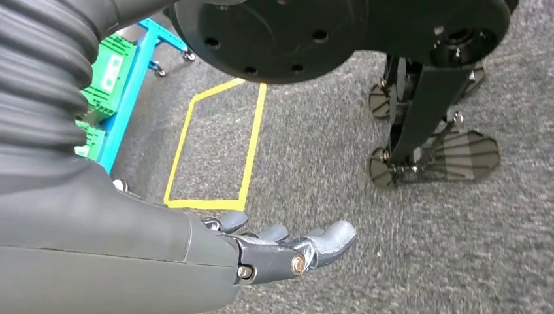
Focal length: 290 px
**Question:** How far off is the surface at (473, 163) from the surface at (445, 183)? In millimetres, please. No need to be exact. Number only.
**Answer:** 71

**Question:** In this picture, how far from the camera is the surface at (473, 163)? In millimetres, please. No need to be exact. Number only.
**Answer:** 627

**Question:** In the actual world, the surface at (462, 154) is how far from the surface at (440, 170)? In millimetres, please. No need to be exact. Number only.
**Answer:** 56

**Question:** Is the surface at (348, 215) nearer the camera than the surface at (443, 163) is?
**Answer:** No

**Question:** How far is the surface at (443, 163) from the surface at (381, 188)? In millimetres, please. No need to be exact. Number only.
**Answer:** 157

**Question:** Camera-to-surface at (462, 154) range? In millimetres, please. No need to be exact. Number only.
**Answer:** 645

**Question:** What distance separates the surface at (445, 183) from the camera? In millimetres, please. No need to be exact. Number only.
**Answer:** 659

